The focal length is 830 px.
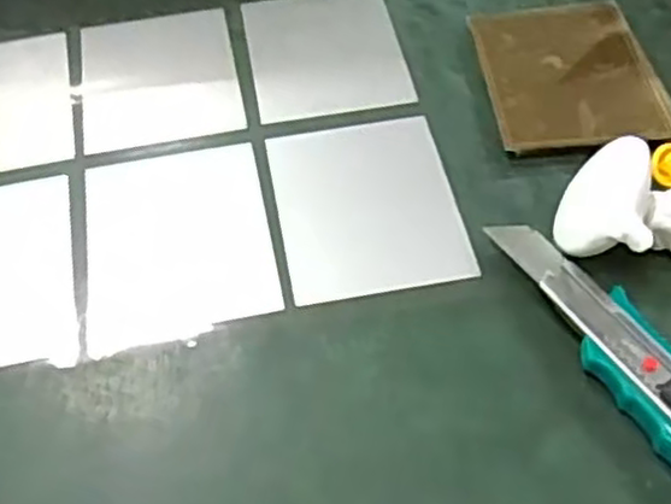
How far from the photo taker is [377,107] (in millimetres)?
415

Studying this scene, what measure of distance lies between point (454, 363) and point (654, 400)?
74 millimetres

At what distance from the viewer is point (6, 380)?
0.32m

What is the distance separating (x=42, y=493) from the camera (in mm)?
292

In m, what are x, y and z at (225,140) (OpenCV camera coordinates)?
(-0.054, -0.055, 0.407)

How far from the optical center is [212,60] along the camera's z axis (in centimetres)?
43.9

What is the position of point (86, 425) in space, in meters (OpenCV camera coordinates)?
(-0.092, 0.064, 0.303)

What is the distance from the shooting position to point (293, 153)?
395mm

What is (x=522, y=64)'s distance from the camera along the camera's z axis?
416mm

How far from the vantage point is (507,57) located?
1.375 feet

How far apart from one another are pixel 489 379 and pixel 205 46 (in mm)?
241

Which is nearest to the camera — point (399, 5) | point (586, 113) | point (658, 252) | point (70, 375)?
point (70, 375)

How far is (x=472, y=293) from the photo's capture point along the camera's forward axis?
0.34 metres

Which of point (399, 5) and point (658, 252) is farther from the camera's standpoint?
point (399, 5)

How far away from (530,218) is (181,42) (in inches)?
8.38

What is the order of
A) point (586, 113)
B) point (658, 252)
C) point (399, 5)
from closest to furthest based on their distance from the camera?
point (658, 252)
point (586, 113)
point (399, 5)

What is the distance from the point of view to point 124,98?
423 millimetres

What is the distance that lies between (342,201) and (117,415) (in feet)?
0.46

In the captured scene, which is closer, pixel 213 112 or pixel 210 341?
pixel 210 341

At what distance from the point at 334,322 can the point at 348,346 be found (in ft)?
0.04

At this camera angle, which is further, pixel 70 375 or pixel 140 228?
pixel 140 228

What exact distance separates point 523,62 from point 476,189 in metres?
0.08

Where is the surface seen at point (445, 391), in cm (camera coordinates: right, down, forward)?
(4.2, 5.4, 31.7)
